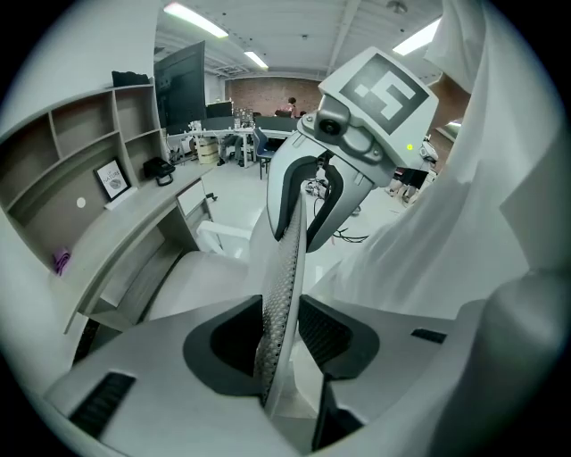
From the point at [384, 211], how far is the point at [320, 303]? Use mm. Just about 2468 mm.
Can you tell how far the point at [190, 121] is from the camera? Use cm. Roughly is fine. Roughly 86 cm from the viewpoint.
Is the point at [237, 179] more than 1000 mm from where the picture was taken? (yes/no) yes
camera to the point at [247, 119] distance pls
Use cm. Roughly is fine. It's 218 cm away.
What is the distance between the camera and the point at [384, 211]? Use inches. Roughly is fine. Depth: 75 in.
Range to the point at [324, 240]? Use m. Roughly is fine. Maybe 0.13 m.
